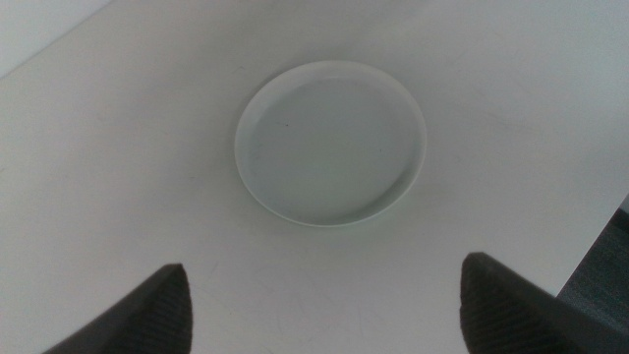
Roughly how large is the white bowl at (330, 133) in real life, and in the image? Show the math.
Real size ~ 19.0 cm
Opposite edges: (235, 143), (426, 143)
Size in pixels = 426 - 235 = 191 px
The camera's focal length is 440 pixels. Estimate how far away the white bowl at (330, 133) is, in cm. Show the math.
Depth = focal length * real size / size in pixels = 440 * 19.0 / 191 = 43.8 cm
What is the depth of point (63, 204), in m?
0.45
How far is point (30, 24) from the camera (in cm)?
52.7
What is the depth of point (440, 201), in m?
0.42
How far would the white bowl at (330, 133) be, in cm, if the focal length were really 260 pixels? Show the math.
Depth = focal length * real size / size in pixels = 260 * 19.0 / 191 = 25.9 cm
